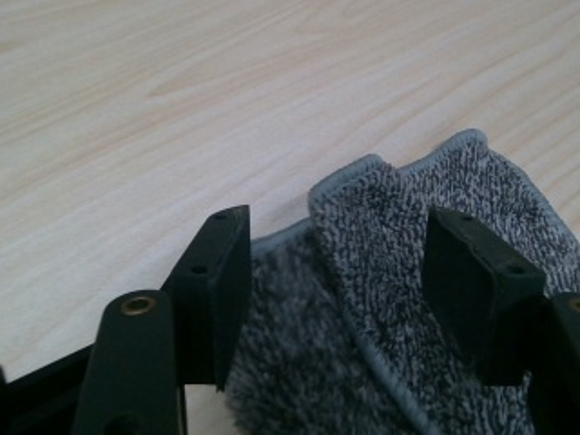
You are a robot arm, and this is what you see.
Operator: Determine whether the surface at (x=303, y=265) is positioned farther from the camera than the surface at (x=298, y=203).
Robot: Nope
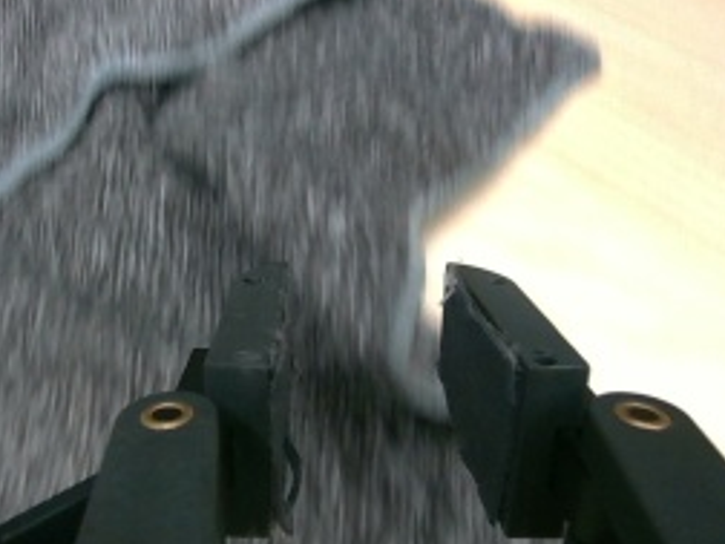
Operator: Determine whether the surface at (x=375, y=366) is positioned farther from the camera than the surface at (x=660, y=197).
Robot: Nope
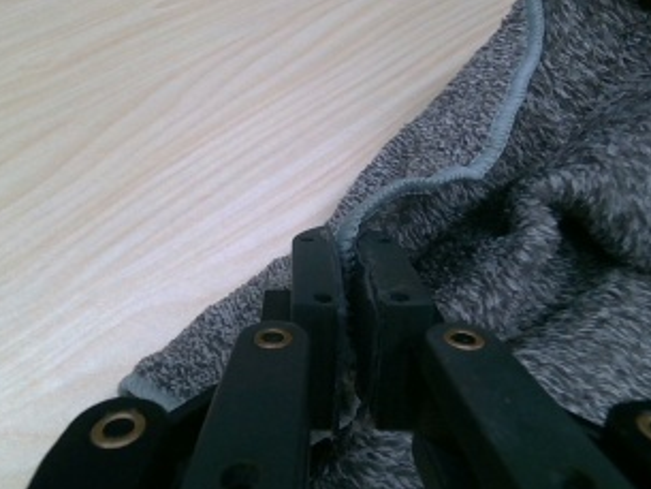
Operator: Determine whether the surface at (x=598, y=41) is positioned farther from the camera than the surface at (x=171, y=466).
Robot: Yep
